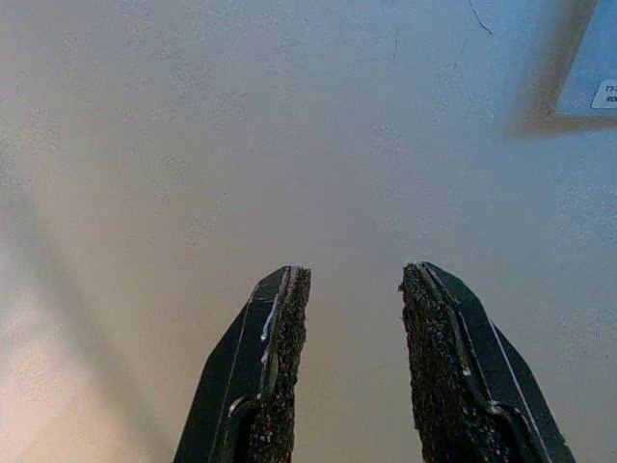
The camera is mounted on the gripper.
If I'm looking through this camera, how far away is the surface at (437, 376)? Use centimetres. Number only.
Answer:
8.0
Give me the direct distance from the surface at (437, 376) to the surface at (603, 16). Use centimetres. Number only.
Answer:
11.5
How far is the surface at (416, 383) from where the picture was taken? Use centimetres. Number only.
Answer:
9.7
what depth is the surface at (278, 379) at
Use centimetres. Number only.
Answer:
7.9
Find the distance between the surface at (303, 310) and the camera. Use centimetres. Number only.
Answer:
11.3
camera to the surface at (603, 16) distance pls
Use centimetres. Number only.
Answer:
11.5
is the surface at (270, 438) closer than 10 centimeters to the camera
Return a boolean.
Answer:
true
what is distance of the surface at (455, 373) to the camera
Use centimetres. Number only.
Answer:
7.2
